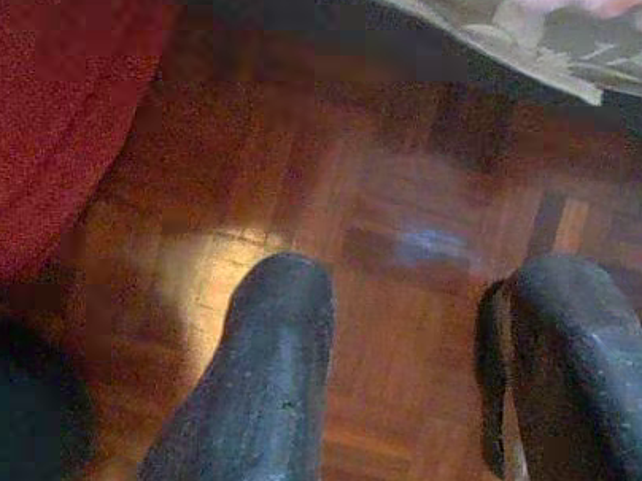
In the real scene, point (522, 389) and point (499, 26) are separated by 30 centimetres, point to point.
In this image, the depth of point (181, 240) is roughly 67 centimetres.
In terms of distance to the camera, between point (302, 432) and point (499, 26) the larger belongs to point (499, 26).
The camera's distance to point (611, 229) comes out to 62 centimetres.
